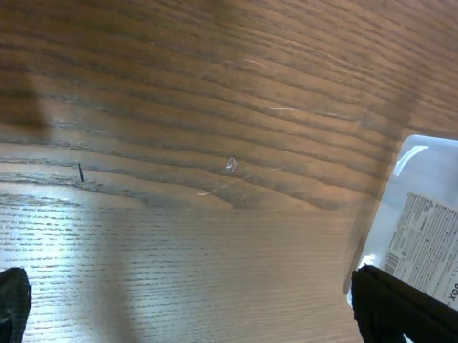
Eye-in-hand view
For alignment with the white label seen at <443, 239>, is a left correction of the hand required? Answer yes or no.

No

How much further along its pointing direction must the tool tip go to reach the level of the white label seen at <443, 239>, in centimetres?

9.2 centimetres more.

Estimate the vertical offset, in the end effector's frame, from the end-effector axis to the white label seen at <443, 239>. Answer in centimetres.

It's 5.7 centimetres down.

